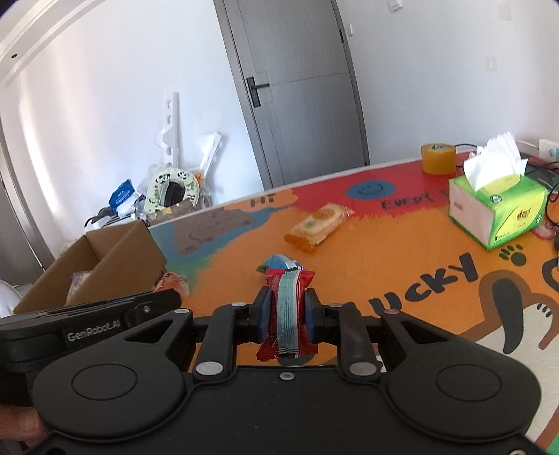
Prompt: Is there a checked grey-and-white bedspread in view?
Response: no

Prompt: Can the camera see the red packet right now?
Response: yes

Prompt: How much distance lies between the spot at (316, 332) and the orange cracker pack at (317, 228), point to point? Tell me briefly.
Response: Straight line: 10.2 inches.

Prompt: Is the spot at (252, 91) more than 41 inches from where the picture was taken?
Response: yes

